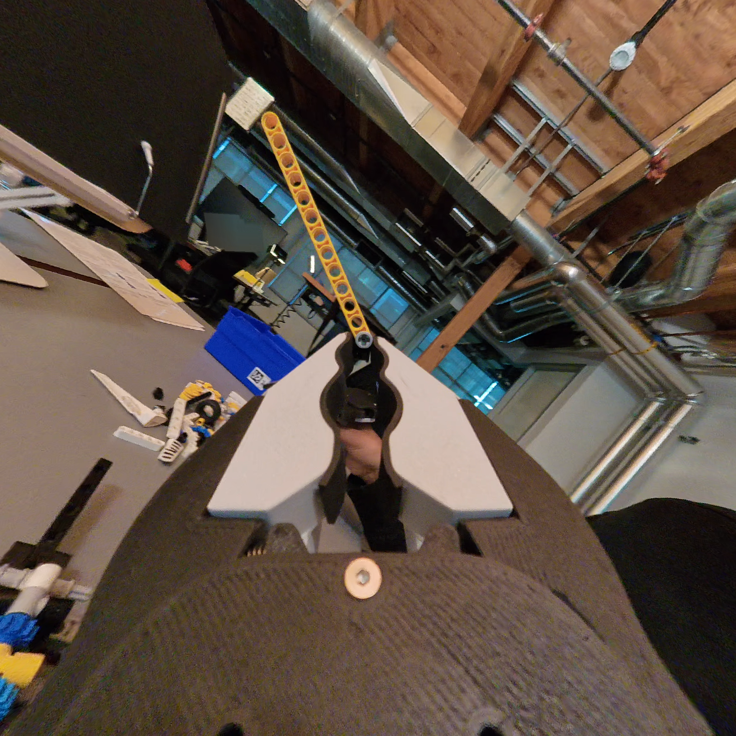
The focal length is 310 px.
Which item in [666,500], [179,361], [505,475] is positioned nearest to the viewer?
[505,475]

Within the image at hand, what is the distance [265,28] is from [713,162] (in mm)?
4729

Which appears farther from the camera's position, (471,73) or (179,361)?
(471,73)

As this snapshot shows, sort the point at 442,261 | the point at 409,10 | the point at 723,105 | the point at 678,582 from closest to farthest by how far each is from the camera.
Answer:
the point at 678,582 → the point at 723,105 → the point at 409,10 → the point at 442,261

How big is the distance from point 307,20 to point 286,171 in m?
3.45

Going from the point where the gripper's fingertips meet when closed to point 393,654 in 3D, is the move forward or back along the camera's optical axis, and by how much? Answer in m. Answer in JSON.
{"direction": "back", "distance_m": 0.110}

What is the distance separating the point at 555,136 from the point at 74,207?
3.82m

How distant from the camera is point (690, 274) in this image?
1958 millimetres

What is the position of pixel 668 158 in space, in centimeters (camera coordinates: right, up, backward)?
(184.2, 128.1, -189.1)

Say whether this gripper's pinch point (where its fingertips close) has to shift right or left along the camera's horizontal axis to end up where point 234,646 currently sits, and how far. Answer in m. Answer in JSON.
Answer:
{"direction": "left", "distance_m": 0.019}

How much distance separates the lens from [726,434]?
2319 millimetres

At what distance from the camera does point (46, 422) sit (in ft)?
0.76

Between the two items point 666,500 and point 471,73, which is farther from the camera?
point 471,73

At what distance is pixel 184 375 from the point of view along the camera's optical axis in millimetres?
469

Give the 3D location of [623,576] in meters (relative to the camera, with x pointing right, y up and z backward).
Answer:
(0.222, -0.181, -0.268)

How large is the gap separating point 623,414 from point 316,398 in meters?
3.89

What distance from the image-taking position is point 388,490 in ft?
1.16

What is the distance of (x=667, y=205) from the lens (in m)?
2.48

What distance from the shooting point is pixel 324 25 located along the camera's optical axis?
2.39 metres

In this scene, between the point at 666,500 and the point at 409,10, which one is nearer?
the point at 666,500

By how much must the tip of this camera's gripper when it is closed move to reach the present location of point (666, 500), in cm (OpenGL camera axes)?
(31.1, -15.3, -17.0)

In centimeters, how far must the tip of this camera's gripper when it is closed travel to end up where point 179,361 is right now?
45.6

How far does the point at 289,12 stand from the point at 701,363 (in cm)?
449.3

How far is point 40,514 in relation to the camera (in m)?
0.18

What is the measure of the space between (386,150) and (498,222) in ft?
7.13

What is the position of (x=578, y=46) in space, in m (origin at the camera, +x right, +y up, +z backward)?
(1.419, 2.167, -2.084)

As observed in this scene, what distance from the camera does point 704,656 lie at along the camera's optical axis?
206 mm
